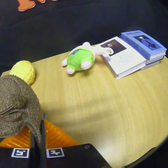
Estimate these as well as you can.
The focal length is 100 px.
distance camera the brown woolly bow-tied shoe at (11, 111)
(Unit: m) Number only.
0.10
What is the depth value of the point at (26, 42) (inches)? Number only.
23
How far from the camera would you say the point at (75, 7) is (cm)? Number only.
49
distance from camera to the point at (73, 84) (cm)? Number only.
47
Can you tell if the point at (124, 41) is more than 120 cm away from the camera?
no
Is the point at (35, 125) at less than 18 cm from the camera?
yes
